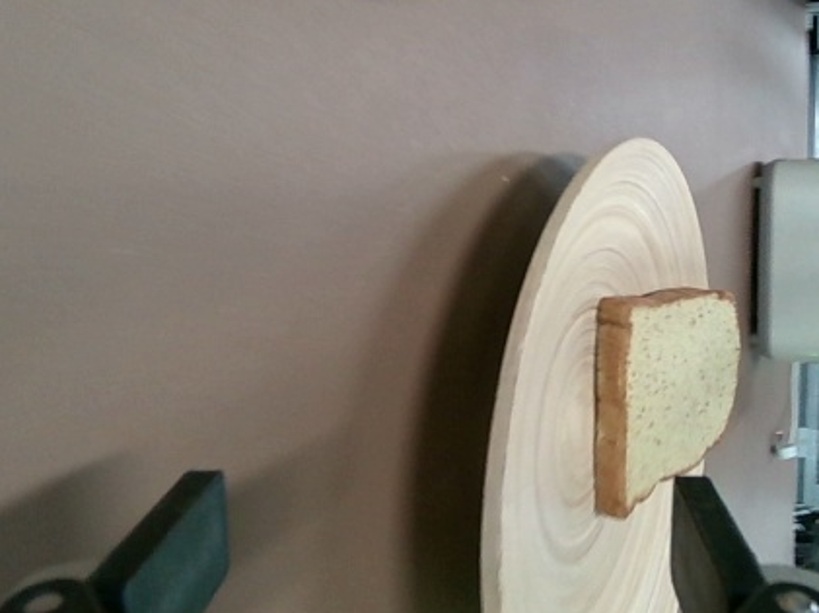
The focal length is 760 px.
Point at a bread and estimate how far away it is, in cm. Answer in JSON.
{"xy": [670, 343], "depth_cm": 38.4}
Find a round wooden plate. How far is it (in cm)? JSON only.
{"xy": [574, 576], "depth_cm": 35.0}
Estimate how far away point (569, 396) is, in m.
0.330
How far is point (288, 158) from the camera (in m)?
0.212
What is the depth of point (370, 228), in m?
0.246
